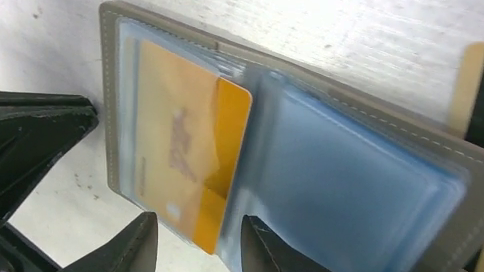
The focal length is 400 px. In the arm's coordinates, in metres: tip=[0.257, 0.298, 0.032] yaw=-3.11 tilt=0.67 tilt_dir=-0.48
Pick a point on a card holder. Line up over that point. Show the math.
Card holder: at (386, 198)
Where the gripper would land: (225, 196)
Offset right in the image ≈ 0.059 m
Offset up in the image ≈ 0.027 m
Image right, in the arm's axes = (cos(yaw), sin(yaw)) = (cos(-3.11), sin(-3.11)) = (-1.000, -0.032)
Image up, in the arm's axes = (-sin(yaw), cos(yaw)) = (0.032, -1.000)
Move = offset right × image right + offset up × image up = 0.059 × (-1.000, -0.032) + 0.027 × (0.032, -1.000) = (-0.058, -0.029) m
Goal = tip + move = (0.257, 0.298) + (-0.058, -0.029) = (0.199, 0.269) m
Length of the move = √((-0.058)² + (-0.029)²) = 0.065 m
Lined up already (within 0.02 m)? 0.065 ≥ 0.02, so no
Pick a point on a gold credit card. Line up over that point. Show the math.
Gold credit card: at (193, 112)
Where the gripper would land: (225, 196)
Offset right in the image ≈ -0.017 m
Offset up in the image ≈ 0.033 m
Image right, in the arm's axes = (cos(yaw), sin(yaw)) = (cos(-3.11), sin(-3.11)) = (-1.000, -0.032)
Image up, in the arm's axes = (-sin(yaw), cos(yaw)) = (0.032, -1.000)
Move = offset right × image right + offset up × image up = -0.017 × (-1.000, -0.032) + 0.033 × (0.032, -1.000) = (0.018, -0.032) m
Goal = tip + move = (0.257, 0.298) + (0.018, -0.032) = (0.275, 0.266) m
Length of the move = √(0.018² + (-0.032)²) = 0.037 m
Lined up already (within 0.02 m)? 0.037 ≥ 0.02, so no
